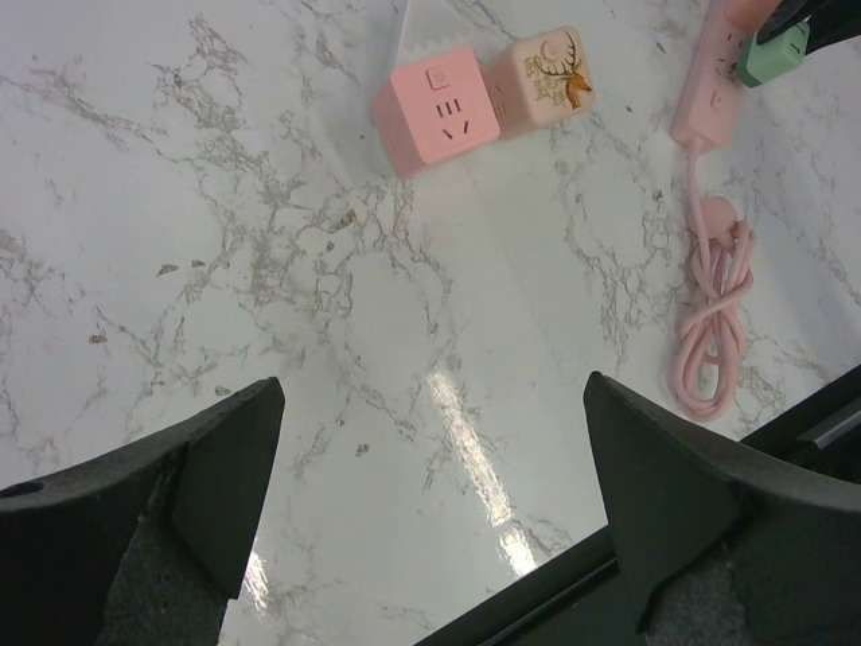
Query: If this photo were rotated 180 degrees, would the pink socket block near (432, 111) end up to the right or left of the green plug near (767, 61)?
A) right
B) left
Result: A
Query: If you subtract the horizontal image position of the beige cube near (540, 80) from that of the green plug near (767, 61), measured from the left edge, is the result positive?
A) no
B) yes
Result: B
